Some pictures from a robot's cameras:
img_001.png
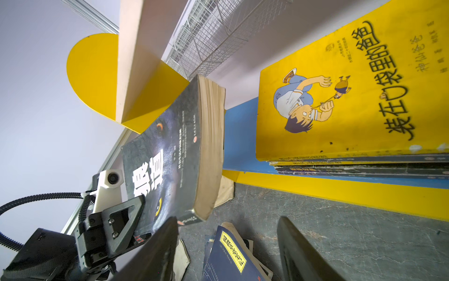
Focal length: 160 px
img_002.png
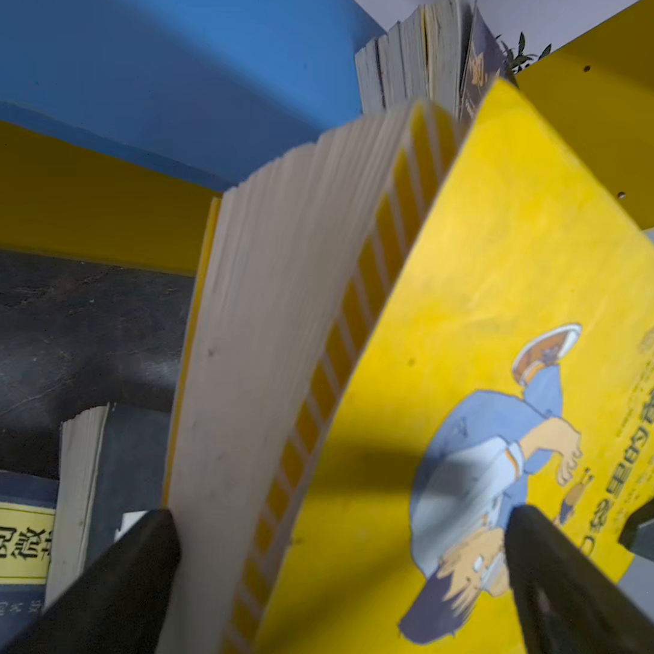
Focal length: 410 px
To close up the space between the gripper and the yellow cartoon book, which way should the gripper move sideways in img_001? right
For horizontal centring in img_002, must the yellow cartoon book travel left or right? left
